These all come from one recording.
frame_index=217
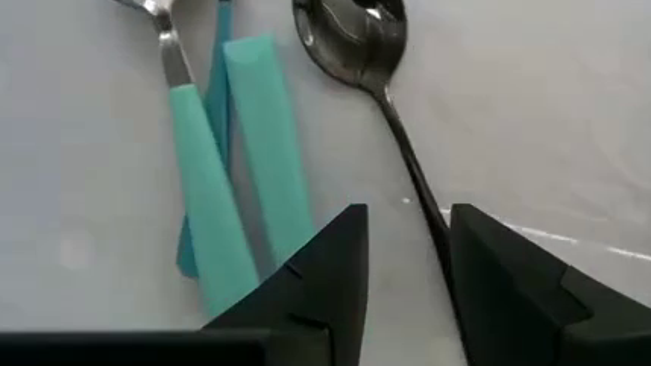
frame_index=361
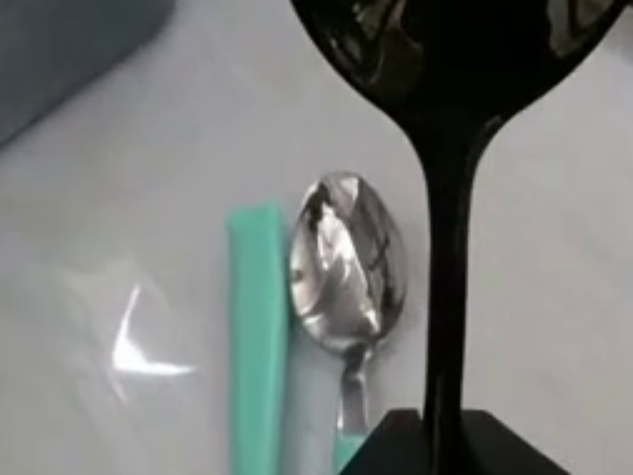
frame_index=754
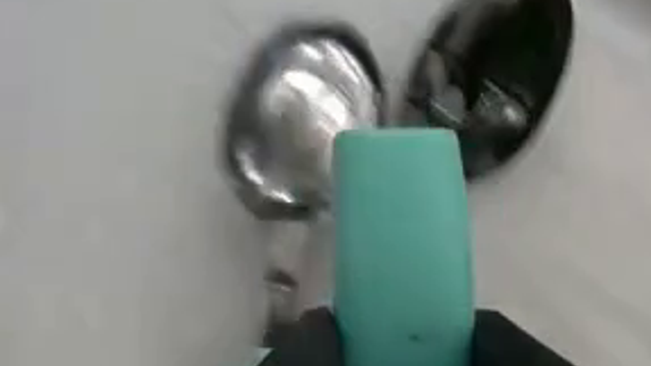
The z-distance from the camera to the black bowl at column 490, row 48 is 17.1 centimetres.
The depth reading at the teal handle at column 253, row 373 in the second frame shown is 24.9 centimetres.
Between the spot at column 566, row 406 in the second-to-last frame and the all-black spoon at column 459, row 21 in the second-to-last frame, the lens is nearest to the all-black spoon at column 459, row 21 in the second-to-last frame.
